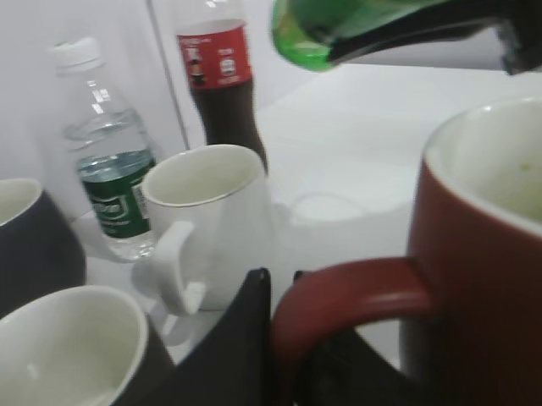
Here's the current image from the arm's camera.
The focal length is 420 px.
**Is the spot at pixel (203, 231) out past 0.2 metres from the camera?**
Yep.

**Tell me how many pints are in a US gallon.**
Eight pints

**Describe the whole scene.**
Several mugs stand on a white surface, with a reddish-brown one very close to the camera on the right. Behind them are a clear water bottle with a green label and a dark drink bottle with a red label. A blurry green object pokes in at the top, next to something dark.

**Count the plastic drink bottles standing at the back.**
Two bottles

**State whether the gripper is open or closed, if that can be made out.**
It isn't clear from this view whether the gripper is open or closed.

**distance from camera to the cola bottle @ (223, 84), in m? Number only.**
0.357

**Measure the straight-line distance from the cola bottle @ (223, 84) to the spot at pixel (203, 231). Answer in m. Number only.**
0.155

